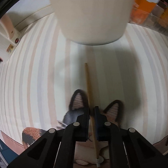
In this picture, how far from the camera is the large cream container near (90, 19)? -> 7.4cm
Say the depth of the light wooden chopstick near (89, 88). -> 11.8cm
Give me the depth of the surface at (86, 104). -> 11.4cm
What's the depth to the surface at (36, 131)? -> 11.2cm
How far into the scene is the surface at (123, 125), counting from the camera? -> 10.0cm
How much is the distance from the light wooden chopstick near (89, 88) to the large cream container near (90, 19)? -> 9.8cm
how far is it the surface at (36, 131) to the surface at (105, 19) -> 21.3cm
